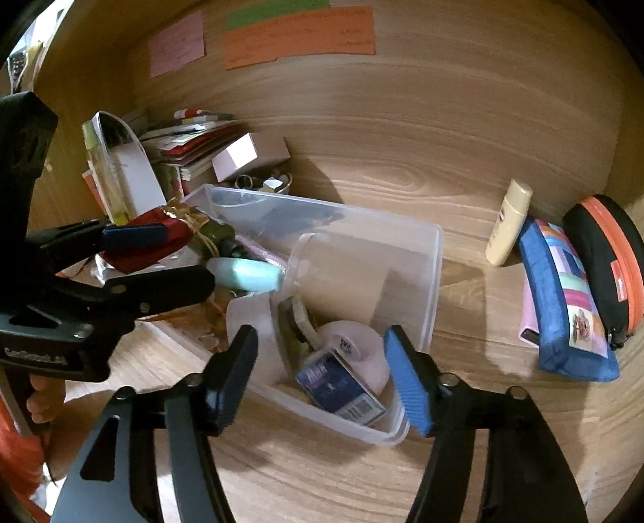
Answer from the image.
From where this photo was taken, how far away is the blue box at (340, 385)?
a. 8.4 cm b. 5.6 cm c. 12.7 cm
c
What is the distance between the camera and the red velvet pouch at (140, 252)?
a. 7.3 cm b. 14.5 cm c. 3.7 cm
b
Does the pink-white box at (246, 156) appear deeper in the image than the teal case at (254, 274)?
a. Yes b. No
a
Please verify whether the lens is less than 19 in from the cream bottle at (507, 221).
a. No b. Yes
b
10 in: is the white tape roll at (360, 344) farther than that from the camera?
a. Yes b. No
b
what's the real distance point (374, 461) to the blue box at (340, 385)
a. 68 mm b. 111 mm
a
